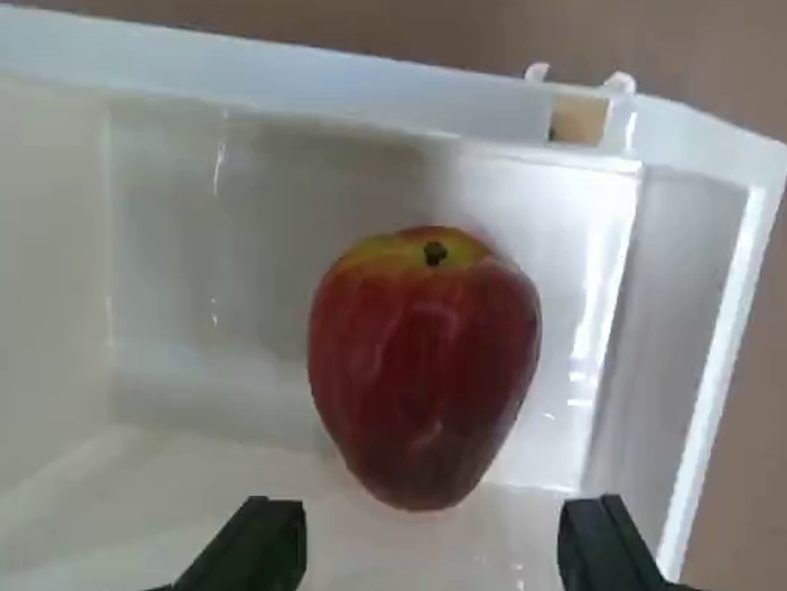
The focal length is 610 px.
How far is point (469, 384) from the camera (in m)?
0.161
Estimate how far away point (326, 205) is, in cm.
22.0
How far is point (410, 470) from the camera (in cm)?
17.0
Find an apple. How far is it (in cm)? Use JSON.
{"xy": [424, 323], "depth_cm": 15.6}
